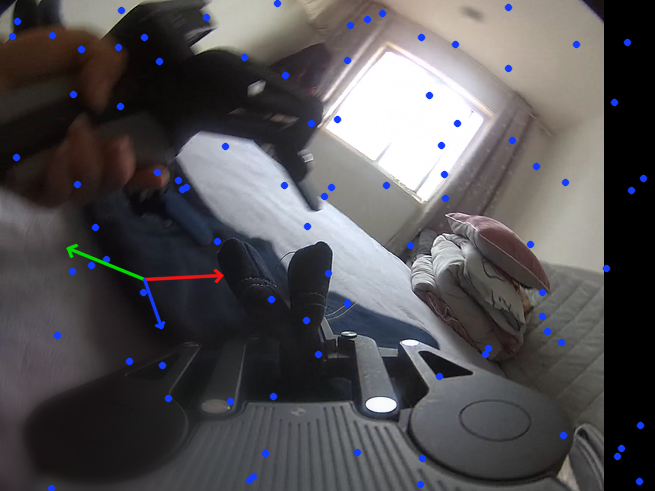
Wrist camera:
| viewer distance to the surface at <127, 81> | 115 mm |
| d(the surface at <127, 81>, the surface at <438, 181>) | 2866 mm |
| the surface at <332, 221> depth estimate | 1105 mm |
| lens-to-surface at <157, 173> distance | 148 mm |
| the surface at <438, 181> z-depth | 2480 mm |
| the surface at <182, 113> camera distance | 137 mm |
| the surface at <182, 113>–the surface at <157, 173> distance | 39 mm |
